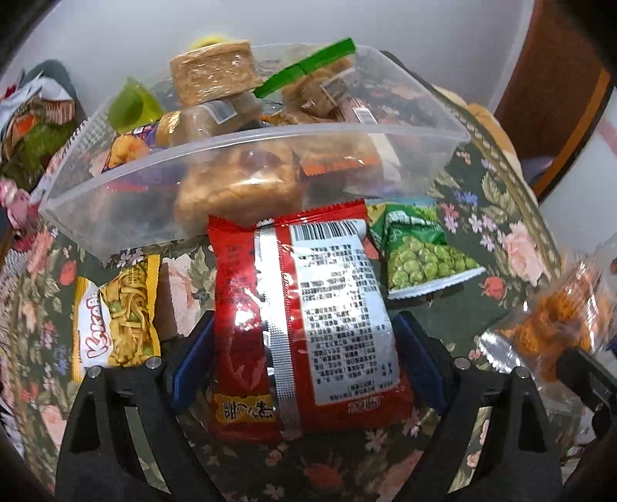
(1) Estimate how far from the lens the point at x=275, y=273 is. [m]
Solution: 0.093 m.
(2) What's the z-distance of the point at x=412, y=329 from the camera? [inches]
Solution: 3.4 in.
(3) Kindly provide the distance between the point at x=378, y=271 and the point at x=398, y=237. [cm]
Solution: 2.2 cm.
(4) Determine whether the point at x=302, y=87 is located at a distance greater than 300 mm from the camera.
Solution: No.
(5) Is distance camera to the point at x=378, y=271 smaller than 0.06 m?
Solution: No.
